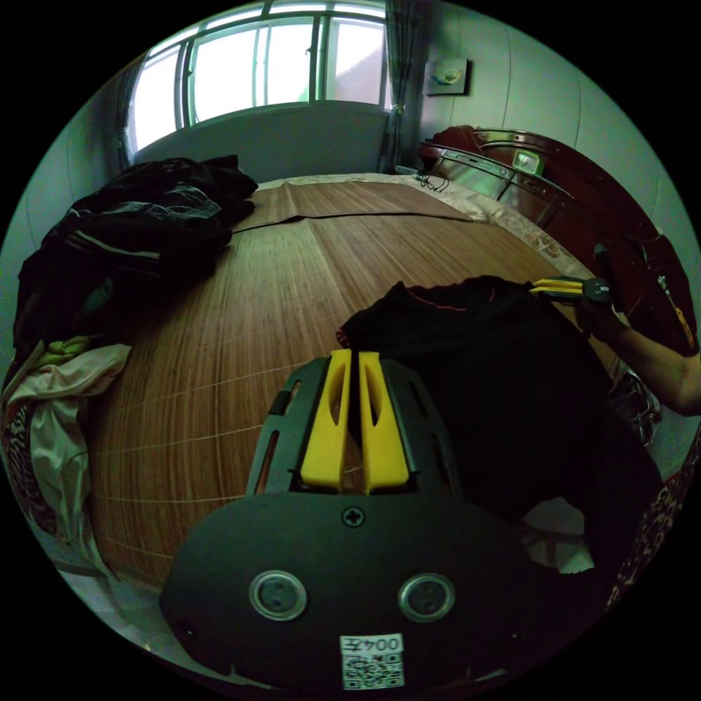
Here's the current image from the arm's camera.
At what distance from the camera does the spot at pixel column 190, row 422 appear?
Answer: The z-distance from the camera to the spot at pixel column 190, row 422 is 17.8 cm.
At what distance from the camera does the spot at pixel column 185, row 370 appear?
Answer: The z-distance from the camera to the spot at pixel column 185, row 370 is 21.4 cm.
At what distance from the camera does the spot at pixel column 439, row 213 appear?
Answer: The z-distance from the camera to the spot at pixel column 439, row 213 is 61.2 cm.
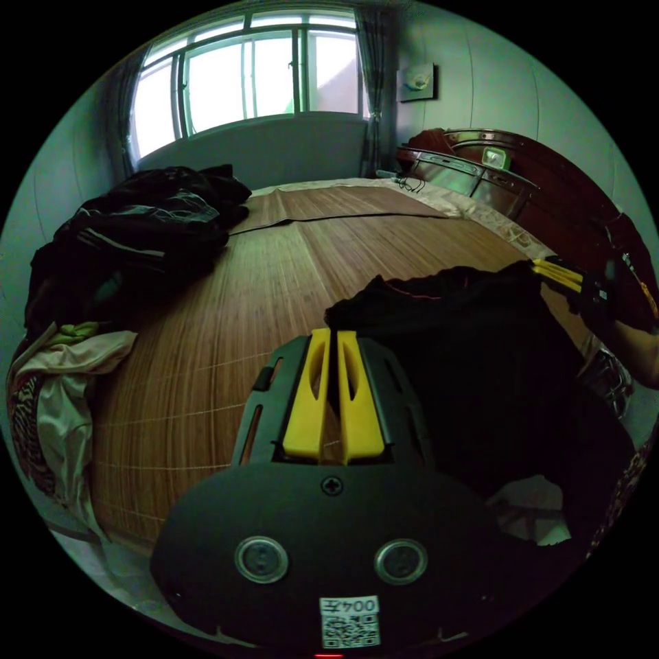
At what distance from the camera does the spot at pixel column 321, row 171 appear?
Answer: The z-distance from the camera to the spot at pixel column 321, row 171 is 147.2 cm.
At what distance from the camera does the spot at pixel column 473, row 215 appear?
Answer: The z-distance from the camera to the spot at pixel column 473, row 215 is 69.9 cm.
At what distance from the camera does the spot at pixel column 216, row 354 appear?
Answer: The z-distance from the camera to the spot at pixel column 216, row 354 is 23.6 cm.
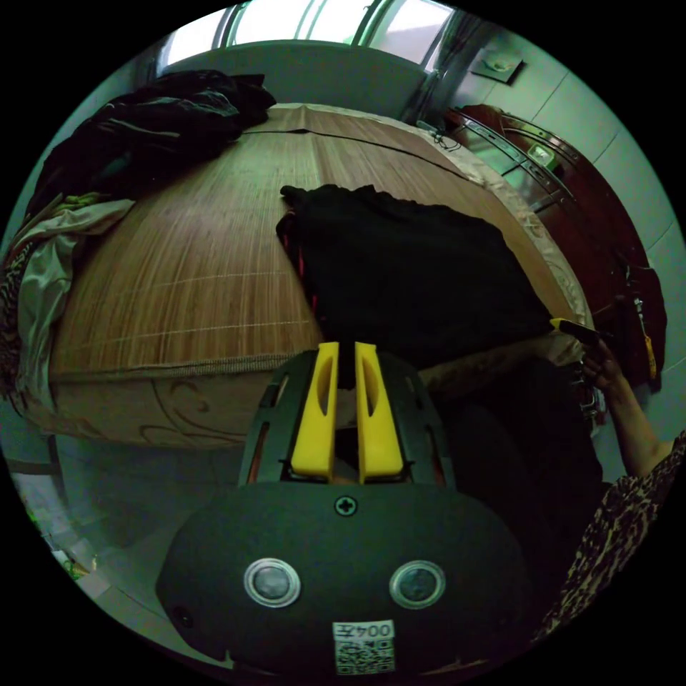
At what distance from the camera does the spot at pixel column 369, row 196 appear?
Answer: The z-distance from the camera to the spot at pixel column 369, row 196 is 28.4 cm.
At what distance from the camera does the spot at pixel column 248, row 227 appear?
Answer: The z-distance from the camera to the spot at pixel column 248, row 227 is 21.6 cm.
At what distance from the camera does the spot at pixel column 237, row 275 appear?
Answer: The z-distance from the camera to the spot at pixel column 237, row 275 is 19.0 cm.
